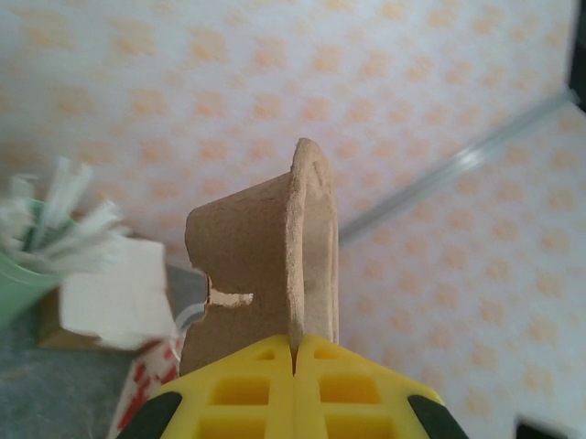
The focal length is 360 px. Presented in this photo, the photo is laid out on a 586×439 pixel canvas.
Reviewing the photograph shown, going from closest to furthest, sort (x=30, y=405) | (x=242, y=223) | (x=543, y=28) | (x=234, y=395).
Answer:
(x=234, y=395)
(x=242, y=223)
(x=30, y=405)
(x=543, y=28)

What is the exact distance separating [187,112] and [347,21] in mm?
277

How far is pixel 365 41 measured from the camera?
0.560 metres

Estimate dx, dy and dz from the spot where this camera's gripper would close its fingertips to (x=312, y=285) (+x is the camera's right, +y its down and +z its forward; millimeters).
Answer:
(10, -5, 70)

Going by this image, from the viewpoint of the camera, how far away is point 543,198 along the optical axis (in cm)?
77.9

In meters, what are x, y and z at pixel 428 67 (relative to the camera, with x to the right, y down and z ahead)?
(0.250, -0.274, 0.640)

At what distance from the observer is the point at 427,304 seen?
84.2cm

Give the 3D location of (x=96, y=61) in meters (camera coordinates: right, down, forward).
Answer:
(-0.248, -0.205, 0.462)

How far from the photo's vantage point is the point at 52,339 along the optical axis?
48.9 cm

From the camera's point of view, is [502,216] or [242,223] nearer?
[242,223]

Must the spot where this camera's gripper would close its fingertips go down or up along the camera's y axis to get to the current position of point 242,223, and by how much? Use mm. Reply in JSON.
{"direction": "up", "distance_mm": 34}

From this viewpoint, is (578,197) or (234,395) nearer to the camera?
(234,395)

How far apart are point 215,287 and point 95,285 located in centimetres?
53.2

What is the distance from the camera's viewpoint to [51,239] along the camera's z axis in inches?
17.76

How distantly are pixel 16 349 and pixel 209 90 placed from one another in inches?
17.55

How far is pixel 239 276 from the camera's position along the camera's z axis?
119 millimetres

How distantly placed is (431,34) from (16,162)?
26.73 inches

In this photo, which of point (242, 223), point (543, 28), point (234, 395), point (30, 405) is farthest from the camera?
point (543, 28)

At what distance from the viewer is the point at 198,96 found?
0.547 m

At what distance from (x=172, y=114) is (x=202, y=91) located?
2.40 inches

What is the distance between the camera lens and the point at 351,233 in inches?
38.89

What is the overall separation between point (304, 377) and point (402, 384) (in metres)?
0.018

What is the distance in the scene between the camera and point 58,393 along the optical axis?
0.483 m

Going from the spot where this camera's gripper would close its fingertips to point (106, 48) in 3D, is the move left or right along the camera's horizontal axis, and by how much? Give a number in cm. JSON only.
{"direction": "left", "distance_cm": 23.2}

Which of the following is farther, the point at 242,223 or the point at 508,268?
the point at 508,268

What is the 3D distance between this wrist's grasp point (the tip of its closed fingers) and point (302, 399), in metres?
0.032

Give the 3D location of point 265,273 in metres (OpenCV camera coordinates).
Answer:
(-0.007, 0.016, 0.111)
